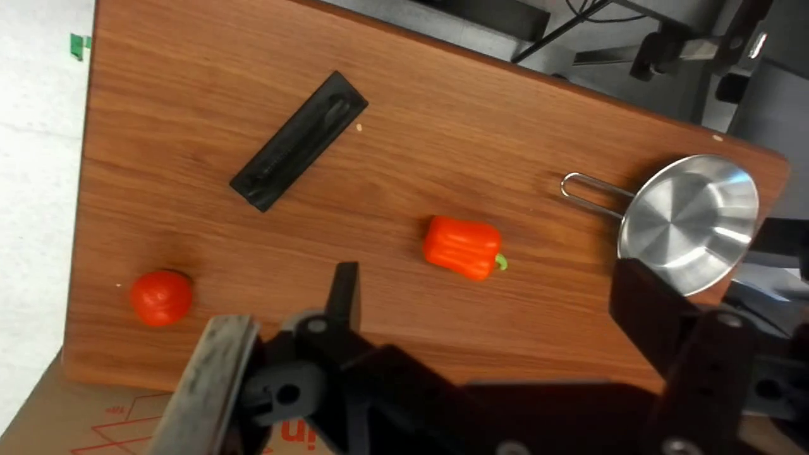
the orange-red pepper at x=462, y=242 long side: 7.0 centimetres
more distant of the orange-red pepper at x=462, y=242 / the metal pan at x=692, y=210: The metal pan
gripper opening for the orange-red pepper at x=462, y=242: 4.2 centimetres
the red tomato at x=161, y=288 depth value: 34.6 centimetres
